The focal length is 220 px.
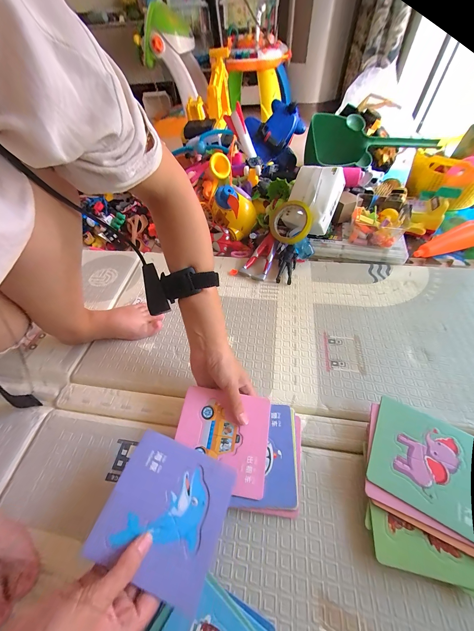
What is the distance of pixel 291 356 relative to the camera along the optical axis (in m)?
0.420

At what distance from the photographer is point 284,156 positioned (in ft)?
2.215

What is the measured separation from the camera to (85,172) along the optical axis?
7.07 inches

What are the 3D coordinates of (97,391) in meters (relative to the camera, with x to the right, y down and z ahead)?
(-0.250, 0.135, 0.400)

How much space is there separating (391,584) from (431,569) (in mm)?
46

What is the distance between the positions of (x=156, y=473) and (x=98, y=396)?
0.204 meters

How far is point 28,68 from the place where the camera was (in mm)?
121

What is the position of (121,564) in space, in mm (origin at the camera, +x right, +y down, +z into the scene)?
(-104, 225, 202)

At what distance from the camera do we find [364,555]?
10.30 inches

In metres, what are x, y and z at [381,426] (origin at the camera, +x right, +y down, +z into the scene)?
(0.203, 0.156, 0.314)

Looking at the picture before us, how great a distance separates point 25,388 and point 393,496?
59.9cm

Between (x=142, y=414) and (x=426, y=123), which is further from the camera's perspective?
(x=426, y=123)

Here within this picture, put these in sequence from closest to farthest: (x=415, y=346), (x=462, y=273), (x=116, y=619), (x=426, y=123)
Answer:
(x=116, y=619) → (x=415, y=346) → (x=462, y=273) → (x=426, y=123)

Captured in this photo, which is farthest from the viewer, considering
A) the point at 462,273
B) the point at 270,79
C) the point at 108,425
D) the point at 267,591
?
the point at 270,79

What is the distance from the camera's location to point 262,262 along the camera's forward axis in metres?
0.590

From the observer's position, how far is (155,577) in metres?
0.215

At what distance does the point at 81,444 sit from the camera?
0.344 meters

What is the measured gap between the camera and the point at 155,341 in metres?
0.458

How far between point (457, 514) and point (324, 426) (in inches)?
6.22

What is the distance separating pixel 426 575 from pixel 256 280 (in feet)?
1.630

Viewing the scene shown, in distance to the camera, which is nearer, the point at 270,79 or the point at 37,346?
the point at 37,346

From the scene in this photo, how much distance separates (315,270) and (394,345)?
9.33 inches

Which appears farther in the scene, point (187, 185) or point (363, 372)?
point (363, 372)
